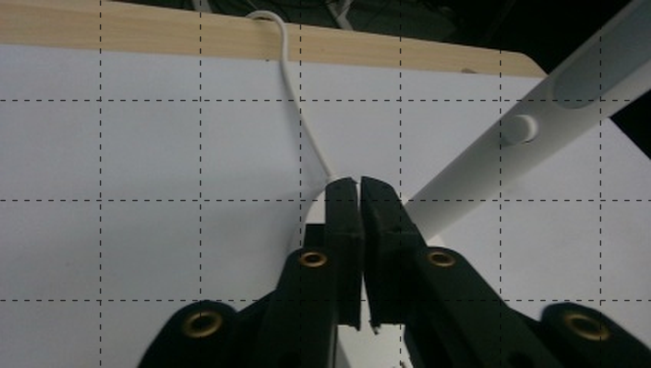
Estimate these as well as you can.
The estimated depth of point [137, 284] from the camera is 167 mm.
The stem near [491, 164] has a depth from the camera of 124 mm.
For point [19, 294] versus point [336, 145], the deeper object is point [336, 145].
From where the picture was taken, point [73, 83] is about 215 mm away.
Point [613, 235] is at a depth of 369 mm.
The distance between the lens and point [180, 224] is 192 mm.
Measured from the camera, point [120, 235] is 177 mm away.
